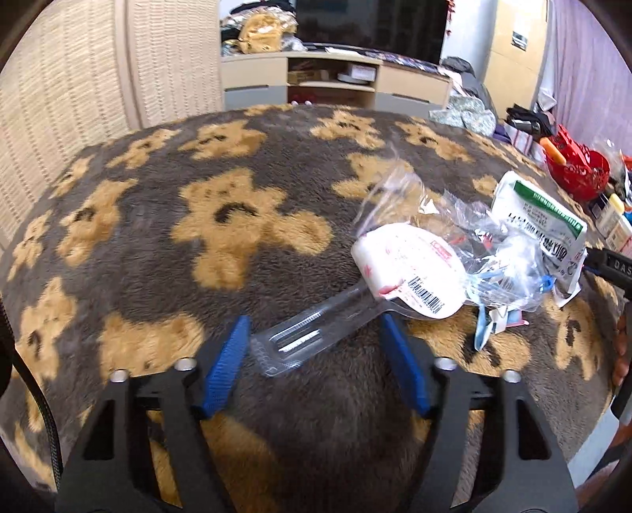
measured depth of the barcode label @ (410, 268) = 12.1 cm
distance camera to the surface at (488, 127) = 106.7 cm
deeper of the surface at (410, 442) and the surface at (300, 69) = the surface at (300, 69)
